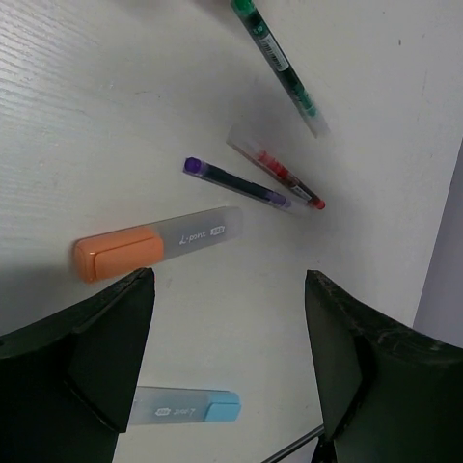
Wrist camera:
Grasp planning: width of the orange marker located at 104,256 in inches? Answer in JSON.
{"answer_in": 0.9}
Depth-wise, which is further back, the orange marker located at 104,256 or the green pen located at 308,115? Answer in JSON.
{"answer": "green pen"}
